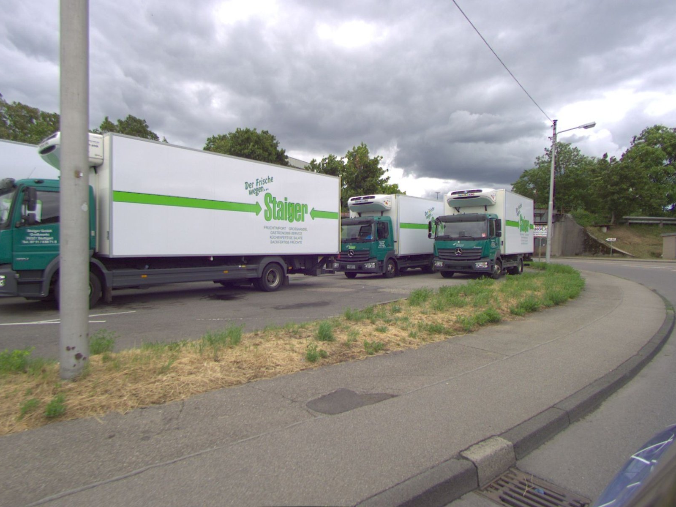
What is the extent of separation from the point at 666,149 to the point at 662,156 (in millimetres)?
1454

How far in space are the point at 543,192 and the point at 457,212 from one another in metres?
52.5

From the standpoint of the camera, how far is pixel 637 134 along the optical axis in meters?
62.0

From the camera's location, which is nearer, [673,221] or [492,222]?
[492,222]

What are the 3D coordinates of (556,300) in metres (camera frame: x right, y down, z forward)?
(5.13, 1.06, 10.32)

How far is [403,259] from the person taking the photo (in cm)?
1880

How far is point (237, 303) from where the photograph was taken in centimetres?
964

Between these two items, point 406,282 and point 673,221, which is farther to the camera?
point 673,221

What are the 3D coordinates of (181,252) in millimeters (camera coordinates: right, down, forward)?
(-3813, -18, 9978)

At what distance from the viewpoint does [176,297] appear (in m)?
10.5

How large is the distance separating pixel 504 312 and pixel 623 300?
195 inches

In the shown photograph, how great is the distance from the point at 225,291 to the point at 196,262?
4.19 ft

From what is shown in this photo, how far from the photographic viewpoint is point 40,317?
24.6 ft

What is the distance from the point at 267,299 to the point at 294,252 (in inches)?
115

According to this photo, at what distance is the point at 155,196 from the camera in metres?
9.48

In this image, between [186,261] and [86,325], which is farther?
[186,261]

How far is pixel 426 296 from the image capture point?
9.72 metres

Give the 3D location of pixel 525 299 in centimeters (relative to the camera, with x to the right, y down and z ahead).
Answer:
(394, 94, 919)

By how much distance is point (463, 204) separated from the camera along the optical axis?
1848 cm

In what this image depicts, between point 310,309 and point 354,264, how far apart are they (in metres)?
8.74

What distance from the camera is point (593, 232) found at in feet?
177

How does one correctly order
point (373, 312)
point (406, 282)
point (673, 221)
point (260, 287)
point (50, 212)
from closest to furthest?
point (373, 312)
point (50, 212)
point (260, 287)
point (406, 282)
point (673, 221)

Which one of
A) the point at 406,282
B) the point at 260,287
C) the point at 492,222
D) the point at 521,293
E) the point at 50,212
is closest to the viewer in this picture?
the point at 50,212
